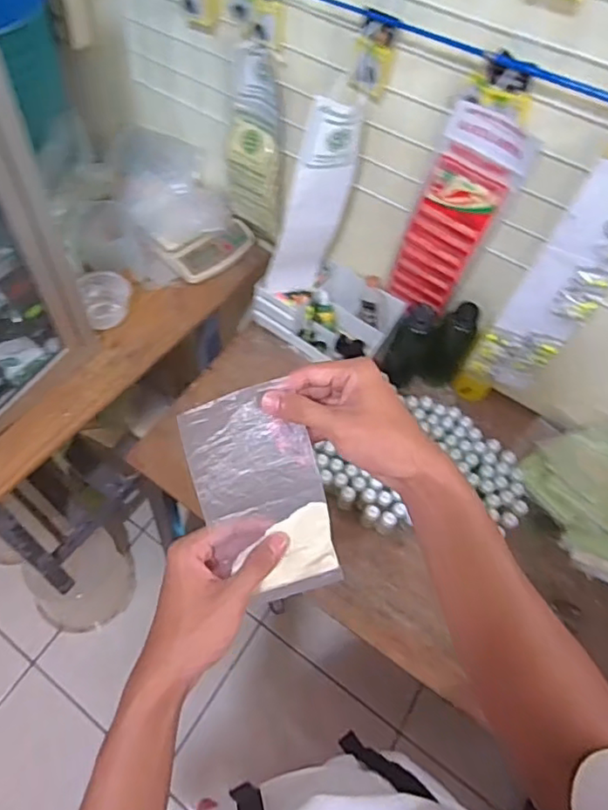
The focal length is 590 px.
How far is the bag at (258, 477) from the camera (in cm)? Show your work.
Opposite edges: (233, 392), (290, 596)
True size ≈ 17.6 cm
Size in pixels = sqrt((290 - 233)^2 + (596 - 392)^2) = 212 px
Distance = focal length * true size / size in pixels = 590 * 17.6 / 212 = 49.0 cm
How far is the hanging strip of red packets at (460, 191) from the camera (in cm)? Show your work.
Opposite edges: (499, 110), (423, 303)
True size ≈ 30.1 cm
Size in pixels = sqrt((499 - 423)^2 + (303 - 110)^2) = 207 px
Distance = focal length * true size / size in pixels = 590 * 30.1 / 207 = 85.8 cm
